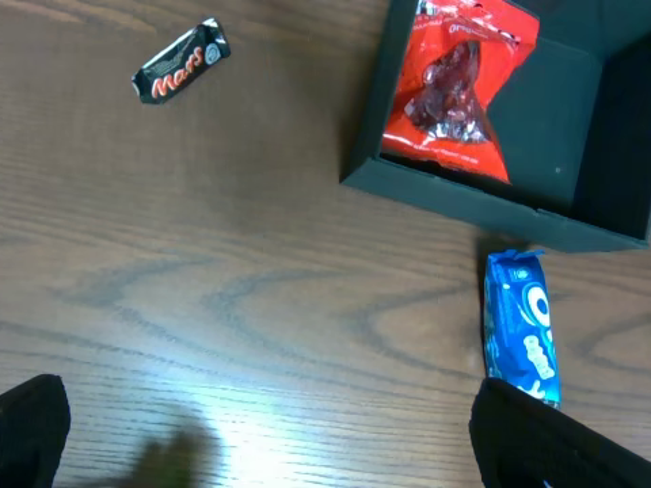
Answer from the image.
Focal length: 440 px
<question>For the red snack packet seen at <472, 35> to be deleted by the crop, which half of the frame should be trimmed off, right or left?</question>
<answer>Right.</answer>
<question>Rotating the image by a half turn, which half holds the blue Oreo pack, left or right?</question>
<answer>Left.</answer>
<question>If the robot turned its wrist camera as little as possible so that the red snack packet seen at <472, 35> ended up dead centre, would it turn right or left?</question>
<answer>Right.</answer>
